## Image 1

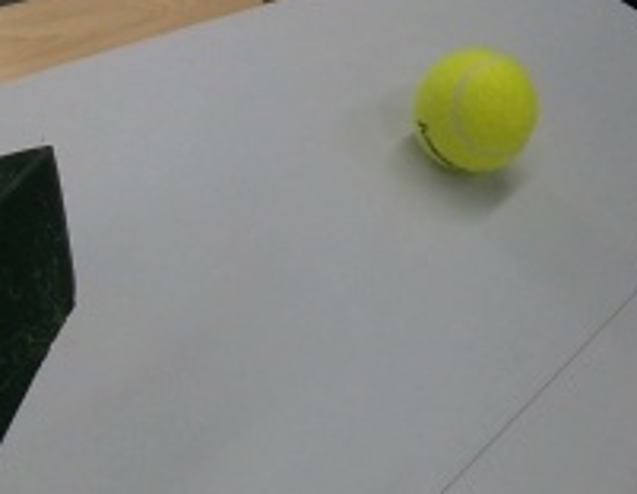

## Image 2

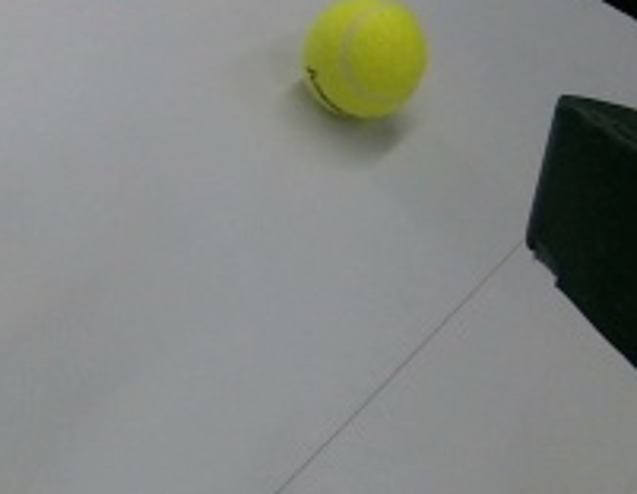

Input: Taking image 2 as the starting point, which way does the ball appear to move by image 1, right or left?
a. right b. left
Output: a
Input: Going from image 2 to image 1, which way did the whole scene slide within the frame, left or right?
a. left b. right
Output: b
